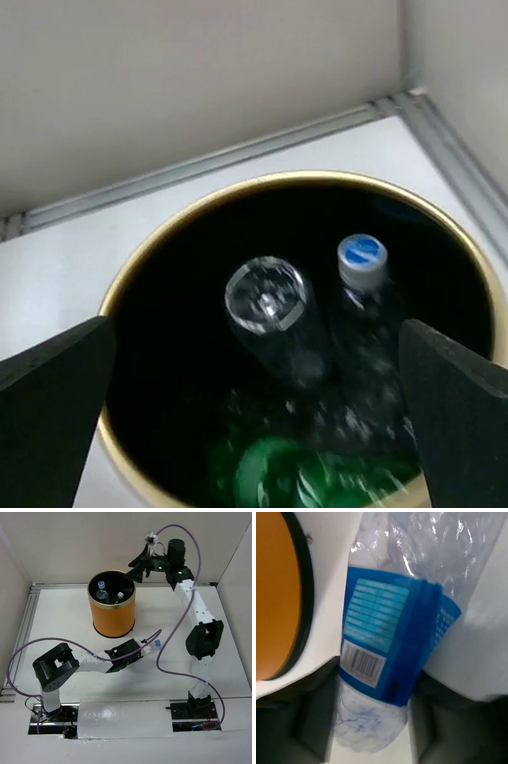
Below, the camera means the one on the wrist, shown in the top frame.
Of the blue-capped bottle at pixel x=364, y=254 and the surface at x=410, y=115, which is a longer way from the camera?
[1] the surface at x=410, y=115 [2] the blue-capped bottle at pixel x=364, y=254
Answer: [1]
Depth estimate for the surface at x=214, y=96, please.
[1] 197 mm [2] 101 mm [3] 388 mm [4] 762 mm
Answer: [4]
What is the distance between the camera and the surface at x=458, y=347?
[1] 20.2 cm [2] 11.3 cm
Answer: [2]
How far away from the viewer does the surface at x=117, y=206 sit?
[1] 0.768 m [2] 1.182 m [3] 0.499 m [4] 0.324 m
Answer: [1]
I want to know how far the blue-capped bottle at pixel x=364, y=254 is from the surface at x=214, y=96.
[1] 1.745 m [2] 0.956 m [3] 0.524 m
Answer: [3]
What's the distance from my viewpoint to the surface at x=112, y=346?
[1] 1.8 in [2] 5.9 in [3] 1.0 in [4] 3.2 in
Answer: [2]
